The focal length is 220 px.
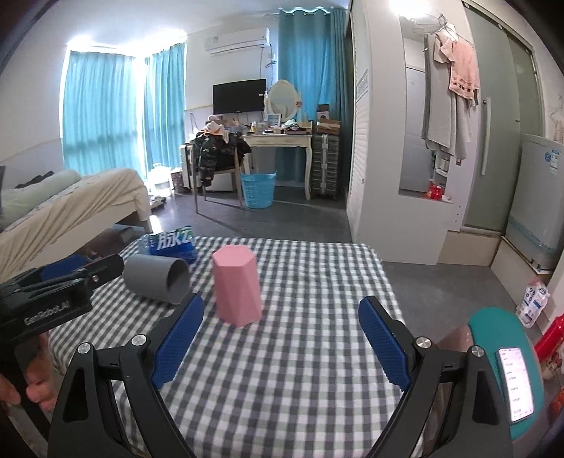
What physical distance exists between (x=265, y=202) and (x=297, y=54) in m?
1.983

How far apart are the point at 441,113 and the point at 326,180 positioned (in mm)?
1548

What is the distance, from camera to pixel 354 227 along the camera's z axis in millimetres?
1418

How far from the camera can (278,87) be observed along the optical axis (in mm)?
2162

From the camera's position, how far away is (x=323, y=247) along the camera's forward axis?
0.450 metres

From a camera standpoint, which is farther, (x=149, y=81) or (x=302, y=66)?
(x=149, y=81)

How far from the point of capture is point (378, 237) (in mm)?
1224

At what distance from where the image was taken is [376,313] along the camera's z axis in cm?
8.9

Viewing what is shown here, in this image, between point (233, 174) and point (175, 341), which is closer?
point (175, 341)

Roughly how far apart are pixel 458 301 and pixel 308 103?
2.505 m

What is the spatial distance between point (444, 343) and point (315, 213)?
5.783 ft

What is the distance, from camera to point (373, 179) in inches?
42.41

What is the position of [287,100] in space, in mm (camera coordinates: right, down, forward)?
(72, -1642, 2236)

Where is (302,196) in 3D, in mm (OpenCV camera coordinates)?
(247, -473, 2458)

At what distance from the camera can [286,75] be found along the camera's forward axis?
7.065 ft

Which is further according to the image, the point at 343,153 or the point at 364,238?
the point at 343,153

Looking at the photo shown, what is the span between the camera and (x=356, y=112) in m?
1.538

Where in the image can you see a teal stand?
(491, 330)
